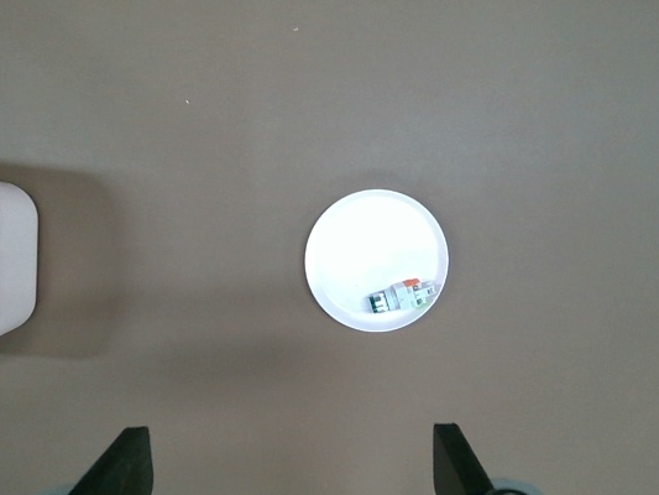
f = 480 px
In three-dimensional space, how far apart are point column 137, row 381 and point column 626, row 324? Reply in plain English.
Going straight from point column 137, row 381 to point column 626, row 324 covers 668 millimeters.

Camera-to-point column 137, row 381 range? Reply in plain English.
Relative to the camera, point column 137, row 381 sits at a depth of 652 millimeters.

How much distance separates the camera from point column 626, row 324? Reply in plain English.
The depth of point column 626, row 324 is 637 millimeters.

